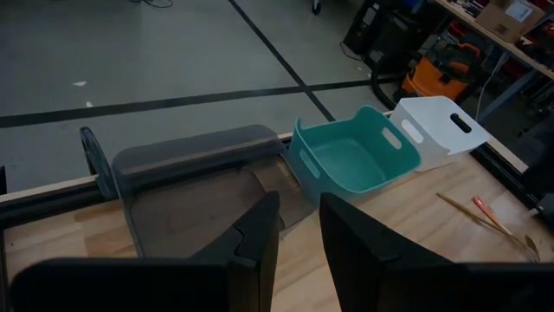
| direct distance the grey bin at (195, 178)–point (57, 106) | 141.6 cm |
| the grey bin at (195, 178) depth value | 37.6 cm |
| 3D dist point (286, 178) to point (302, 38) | 274.6 cm |
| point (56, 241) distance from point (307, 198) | 30.5 cm |
